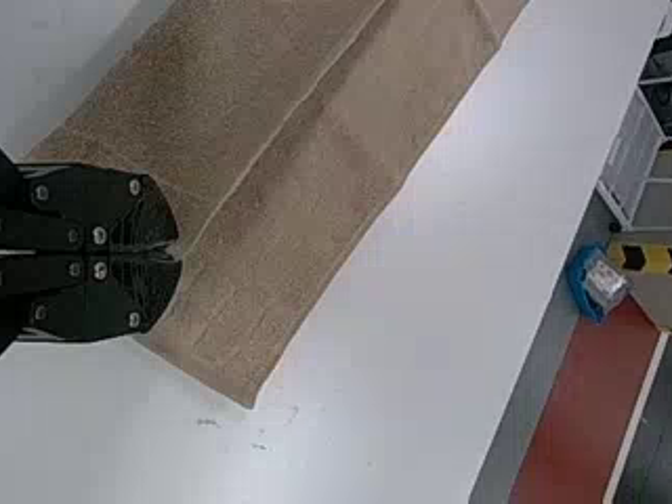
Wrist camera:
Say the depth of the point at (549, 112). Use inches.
20.1 inches
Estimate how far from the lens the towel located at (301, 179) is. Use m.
0.330 meters
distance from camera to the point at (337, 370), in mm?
376 millimeters
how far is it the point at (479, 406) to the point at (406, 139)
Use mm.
290 millimeters
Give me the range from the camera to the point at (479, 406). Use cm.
48.1 centimeters
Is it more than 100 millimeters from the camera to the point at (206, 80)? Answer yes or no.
Yes
